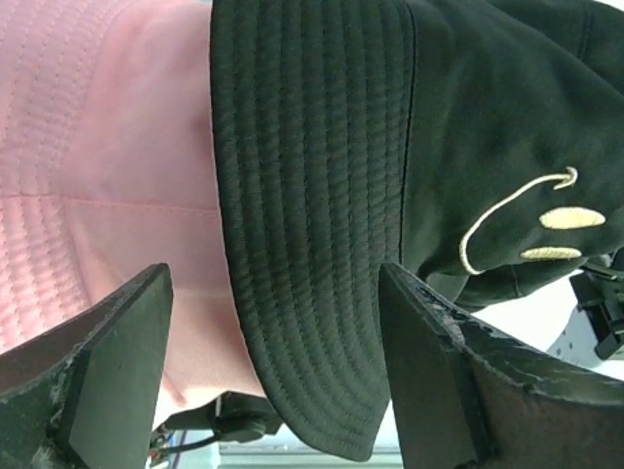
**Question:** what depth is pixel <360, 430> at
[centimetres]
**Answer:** I'd estimate 21.3cm.

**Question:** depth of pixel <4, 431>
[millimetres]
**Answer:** The depth is 57mm.

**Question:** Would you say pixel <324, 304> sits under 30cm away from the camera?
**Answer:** Yes.

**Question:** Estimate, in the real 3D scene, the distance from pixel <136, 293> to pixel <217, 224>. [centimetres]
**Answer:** It comes to 4.8cm.

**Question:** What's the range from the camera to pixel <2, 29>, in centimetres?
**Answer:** Estimated at 15.7cm.

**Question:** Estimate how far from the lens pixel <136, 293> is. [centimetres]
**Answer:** That's 11.5cm.

